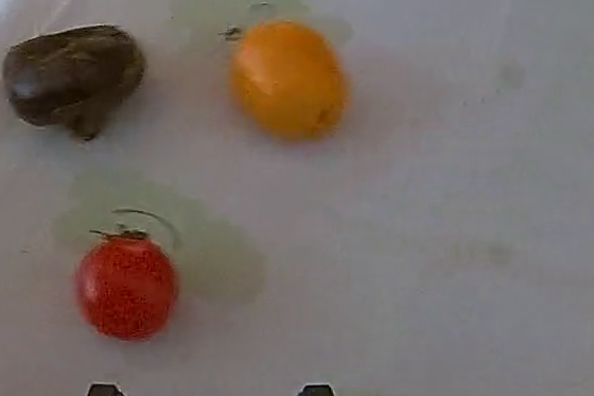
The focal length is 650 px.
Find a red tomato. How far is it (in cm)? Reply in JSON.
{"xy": [125, 281], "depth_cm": 16.9}
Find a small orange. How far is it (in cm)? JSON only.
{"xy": [284, 70], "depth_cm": 19.3}
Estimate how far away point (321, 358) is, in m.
0.174
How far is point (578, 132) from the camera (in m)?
0.201
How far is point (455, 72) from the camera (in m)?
0.217
